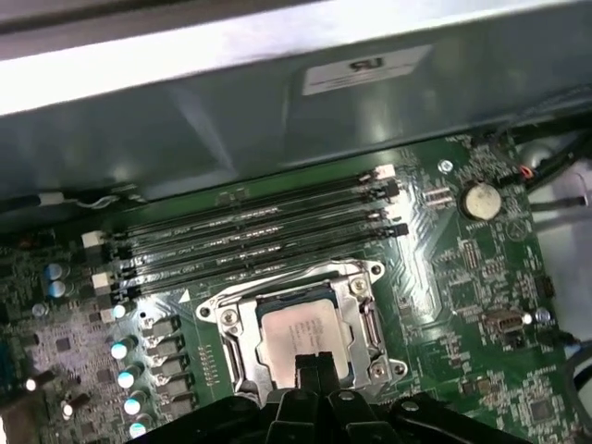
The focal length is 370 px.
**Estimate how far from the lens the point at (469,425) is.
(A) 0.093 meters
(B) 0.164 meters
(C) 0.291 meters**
A

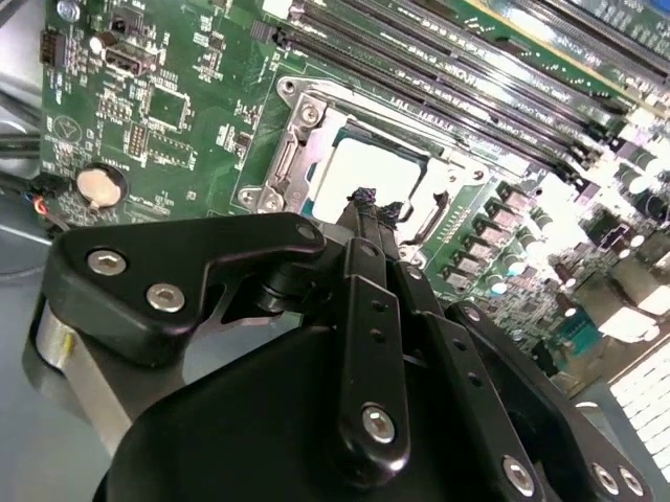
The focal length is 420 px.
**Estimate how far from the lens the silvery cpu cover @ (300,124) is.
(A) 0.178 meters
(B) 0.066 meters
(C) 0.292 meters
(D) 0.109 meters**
A

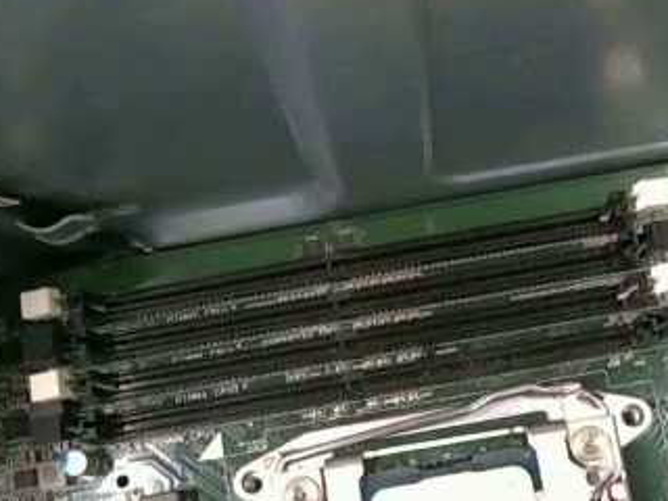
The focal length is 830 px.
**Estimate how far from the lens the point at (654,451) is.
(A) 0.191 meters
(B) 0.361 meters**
A

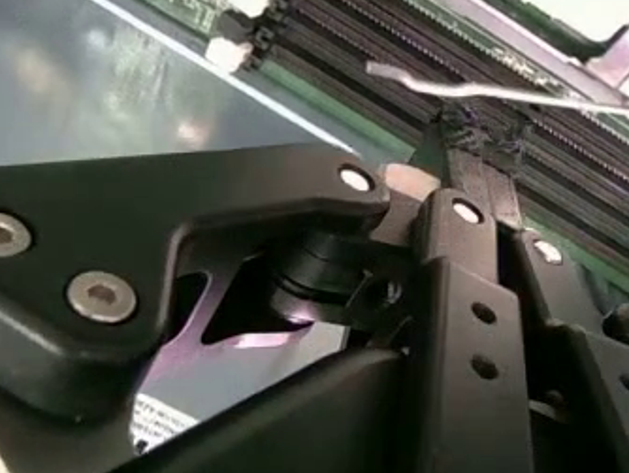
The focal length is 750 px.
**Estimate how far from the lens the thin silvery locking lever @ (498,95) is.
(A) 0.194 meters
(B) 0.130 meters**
A

